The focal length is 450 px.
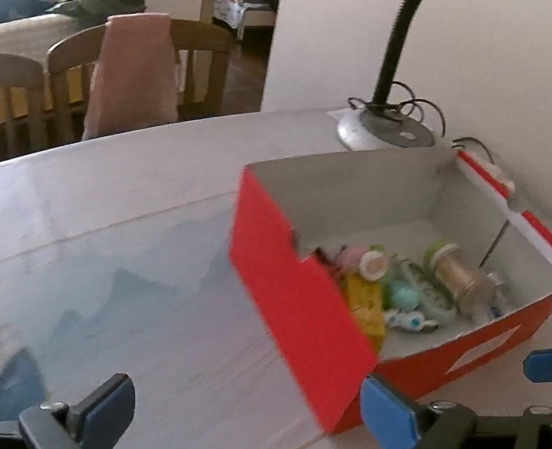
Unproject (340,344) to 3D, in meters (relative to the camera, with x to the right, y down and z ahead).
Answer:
(0.042, 0.076, 0.277)

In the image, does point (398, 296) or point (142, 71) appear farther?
point (142, 71)

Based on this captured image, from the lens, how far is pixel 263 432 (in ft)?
1.001

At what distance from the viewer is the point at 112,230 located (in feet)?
1.443

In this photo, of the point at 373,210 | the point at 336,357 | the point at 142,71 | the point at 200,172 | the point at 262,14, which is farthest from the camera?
the point at 262,14

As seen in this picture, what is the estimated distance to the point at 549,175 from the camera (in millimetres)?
666

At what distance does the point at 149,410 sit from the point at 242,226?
17.5cm

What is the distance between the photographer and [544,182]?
26.67 inches

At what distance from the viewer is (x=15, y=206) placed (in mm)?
442

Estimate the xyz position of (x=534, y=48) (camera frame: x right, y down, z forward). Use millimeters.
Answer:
(436, -307, 623)

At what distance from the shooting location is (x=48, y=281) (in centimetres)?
37.3

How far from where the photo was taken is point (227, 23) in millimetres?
3266

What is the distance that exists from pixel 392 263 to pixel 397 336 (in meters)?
0.098

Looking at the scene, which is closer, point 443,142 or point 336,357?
point 336,357

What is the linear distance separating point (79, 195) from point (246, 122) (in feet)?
0.941

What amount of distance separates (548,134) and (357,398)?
0.620 metres

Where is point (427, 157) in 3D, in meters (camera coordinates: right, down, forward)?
(0.169, -0.077, 0.479)

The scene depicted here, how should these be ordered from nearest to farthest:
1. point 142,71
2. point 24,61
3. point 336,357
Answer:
point 336,357 < point 24,61 < point 142,71

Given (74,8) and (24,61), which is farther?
(74,8)

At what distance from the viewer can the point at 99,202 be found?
1.537 feet

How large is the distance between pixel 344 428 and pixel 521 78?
0.659 m

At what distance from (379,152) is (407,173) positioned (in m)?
0.058

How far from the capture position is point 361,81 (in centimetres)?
97.5
